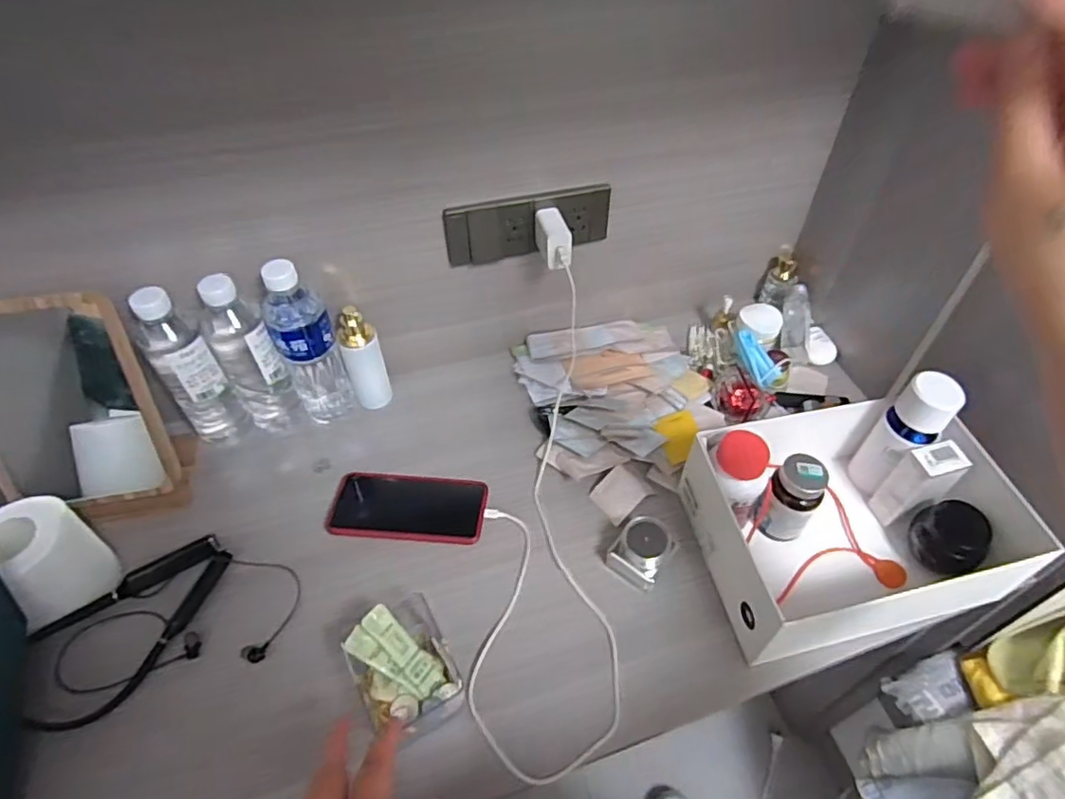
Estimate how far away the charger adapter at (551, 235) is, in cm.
71.5
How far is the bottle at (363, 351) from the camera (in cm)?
74.8
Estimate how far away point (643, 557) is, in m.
0.626
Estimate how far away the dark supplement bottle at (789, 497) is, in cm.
66.8
